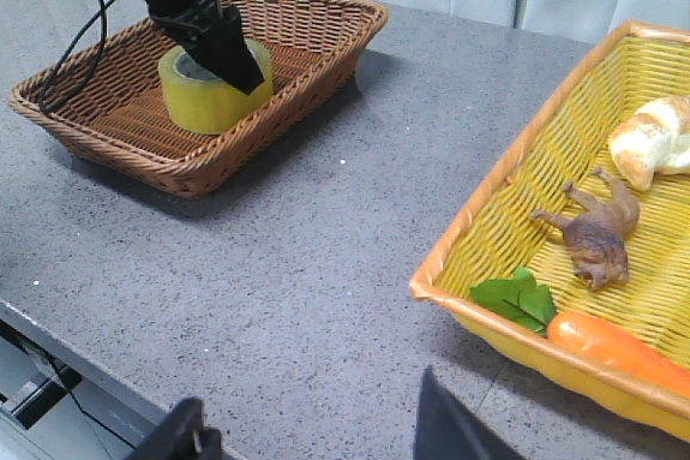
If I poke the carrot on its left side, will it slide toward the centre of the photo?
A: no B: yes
A
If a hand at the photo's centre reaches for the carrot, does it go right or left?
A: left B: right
B
